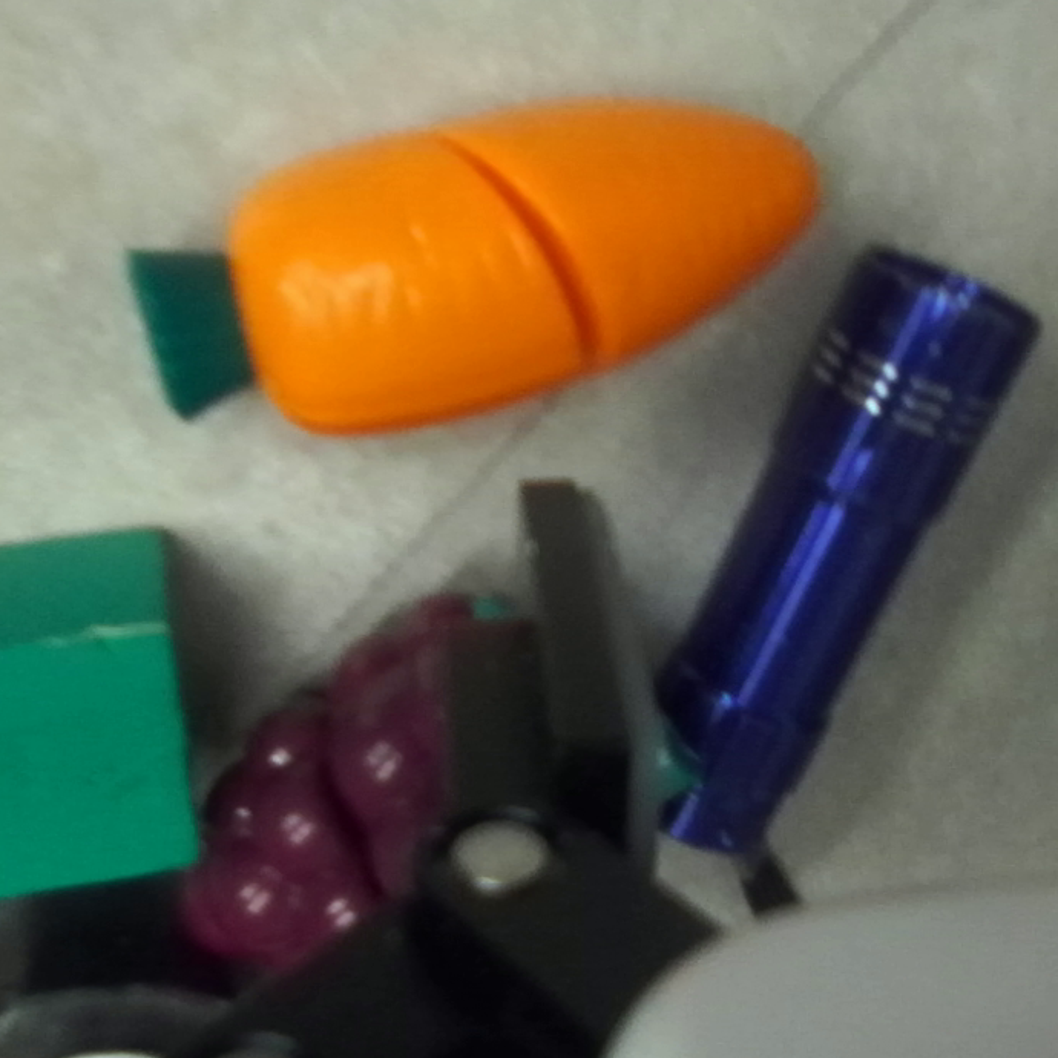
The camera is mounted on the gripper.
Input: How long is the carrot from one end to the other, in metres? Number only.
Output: 0.077
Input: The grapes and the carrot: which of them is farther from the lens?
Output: grapes
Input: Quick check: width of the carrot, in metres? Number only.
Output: 0.031
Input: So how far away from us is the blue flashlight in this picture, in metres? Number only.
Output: 0.211
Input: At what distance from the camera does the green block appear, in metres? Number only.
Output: 0.196
